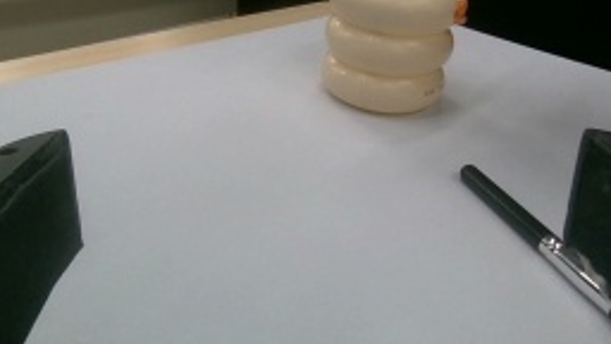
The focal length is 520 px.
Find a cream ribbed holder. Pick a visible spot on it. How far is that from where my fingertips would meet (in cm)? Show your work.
Where the fingertips would meet: pixel (312, 149), depth ≈ 11.4 cm
Cream ribbed holder: pixel (399, 5), depth ≈ 36.7 cm
Ahead = object depth - fingertip depth = 36.7 - 11.4 = 25.3 cm
Right of the fingertips ≈ 8.4 cm
Down from the fingertips ≈ -8.5 cm
Straight-line distance = √(ahead² + right² + down²) = √(25.3² + 8.4² + (-8.5)²) = 28.0 cm
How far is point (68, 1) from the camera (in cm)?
155.4
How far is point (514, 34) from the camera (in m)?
1.12
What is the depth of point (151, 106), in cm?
40.1
